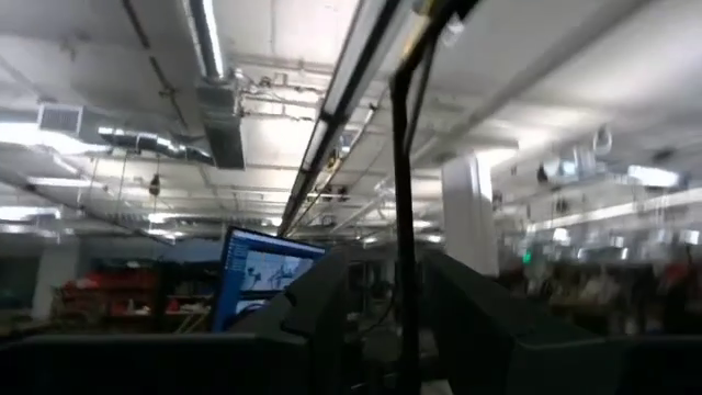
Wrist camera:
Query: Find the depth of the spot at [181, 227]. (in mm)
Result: 4664
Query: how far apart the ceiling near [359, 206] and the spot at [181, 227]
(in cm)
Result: 235.8
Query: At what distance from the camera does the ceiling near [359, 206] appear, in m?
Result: 4.717
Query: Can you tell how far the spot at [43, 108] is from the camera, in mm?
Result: 2931
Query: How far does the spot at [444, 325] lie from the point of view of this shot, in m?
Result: 0.085
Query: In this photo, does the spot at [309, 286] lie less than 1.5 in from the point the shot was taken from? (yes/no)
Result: no
